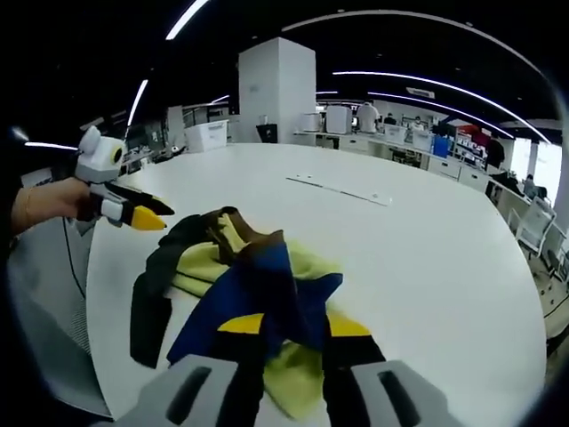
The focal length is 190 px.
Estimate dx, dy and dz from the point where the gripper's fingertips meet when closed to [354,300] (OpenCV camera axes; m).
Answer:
(0.055, 0.021, 0.054)

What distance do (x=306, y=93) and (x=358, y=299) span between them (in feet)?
10.920

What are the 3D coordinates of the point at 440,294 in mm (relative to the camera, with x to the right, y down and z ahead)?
(187, 82, 170)

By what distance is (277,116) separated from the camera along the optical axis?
241.2 cm

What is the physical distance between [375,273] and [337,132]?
237.8cm

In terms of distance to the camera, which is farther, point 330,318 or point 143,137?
point 143,137

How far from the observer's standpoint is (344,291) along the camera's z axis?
7.58 inches

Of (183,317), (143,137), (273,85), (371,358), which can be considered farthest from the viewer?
(143,137)

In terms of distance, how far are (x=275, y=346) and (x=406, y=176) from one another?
71.3cm

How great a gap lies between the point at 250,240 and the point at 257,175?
0.404 m

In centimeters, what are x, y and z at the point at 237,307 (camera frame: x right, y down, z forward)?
(-4.8, 6.9, 15.0)

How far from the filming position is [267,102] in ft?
7.822

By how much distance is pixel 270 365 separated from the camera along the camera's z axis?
0.395 feet

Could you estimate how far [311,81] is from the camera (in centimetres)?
249.9

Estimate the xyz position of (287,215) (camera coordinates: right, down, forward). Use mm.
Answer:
(-8, -23, 341)

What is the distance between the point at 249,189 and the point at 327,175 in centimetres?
24.3

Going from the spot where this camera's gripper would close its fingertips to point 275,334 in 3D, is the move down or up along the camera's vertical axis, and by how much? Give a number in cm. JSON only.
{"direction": "down", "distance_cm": 2.7}

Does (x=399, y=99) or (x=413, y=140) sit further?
(x=399, y=99)

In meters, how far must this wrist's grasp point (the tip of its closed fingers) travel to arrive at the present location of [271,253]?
0.050

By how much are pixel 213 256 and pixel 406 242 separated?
11.41 inches

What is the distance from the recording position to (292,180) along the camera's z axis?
0.516 meters

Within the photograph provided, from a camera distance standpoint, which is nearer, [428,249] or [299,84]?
[428,249]

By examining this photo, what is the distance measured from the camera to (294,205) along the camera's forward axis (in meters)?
0.374

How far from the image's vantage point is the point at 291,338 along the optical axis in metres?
0.127

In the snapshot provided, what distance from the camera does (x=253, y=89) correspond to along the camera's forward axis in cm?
237.7

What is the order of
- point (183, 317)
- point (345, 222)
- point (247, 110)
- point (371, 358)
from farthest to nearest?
point (247, 110), point (345, 222), point (183, 317), point (371, 358)

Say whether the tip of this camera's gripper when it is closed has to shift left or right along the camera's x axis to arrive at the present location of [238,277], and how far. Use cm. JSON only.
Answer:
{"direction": "left", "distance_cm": 6.1}
